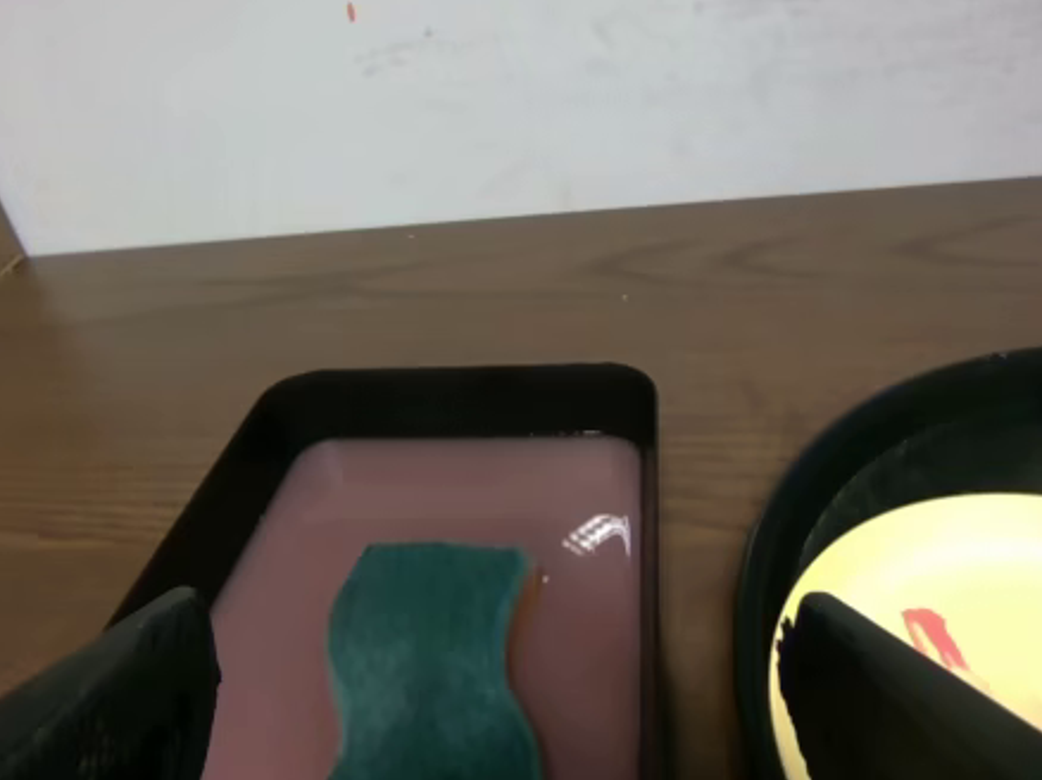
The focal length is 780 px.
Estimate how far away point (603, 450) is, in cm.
36.2
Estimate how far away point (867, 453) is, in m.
0.330
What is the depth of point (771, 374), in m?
0.397
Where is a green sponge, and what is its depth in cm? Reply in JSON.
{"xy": [434, 721], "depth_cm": 23.0}
